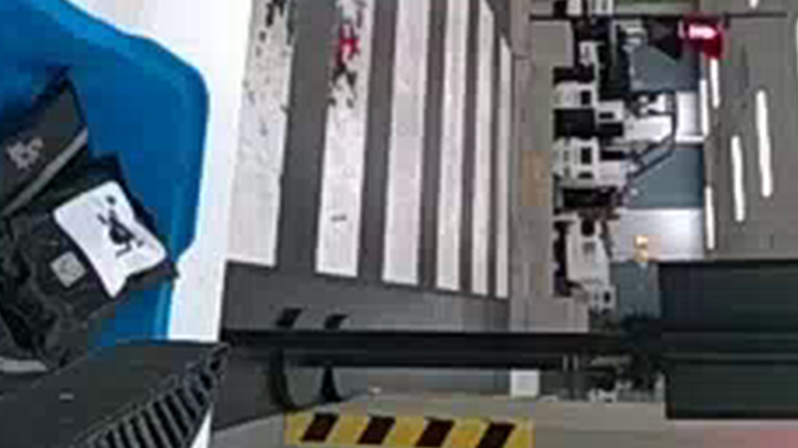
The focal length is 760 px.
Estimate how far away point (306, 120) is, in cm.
265.7
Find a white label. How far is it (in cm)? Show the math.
Pixel: (113, 239)
Edge pixels: (82, 196), (138, 272)
Apparent size = √((138 - 82)² + (272 - 196)²) = 94 px
Real size ≈ 5.3 cm
Distance from the camera = focal length · real size / apparent size = 760 · 5.3 / 94 = 42.9 cm
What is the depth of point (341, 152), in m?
2.965
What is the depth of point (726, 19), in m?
7.215
